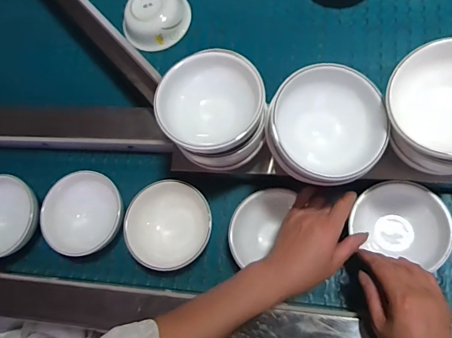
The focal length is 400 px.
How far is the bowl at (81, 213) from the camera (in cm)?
56.7
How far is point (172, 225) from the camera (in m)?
0.51
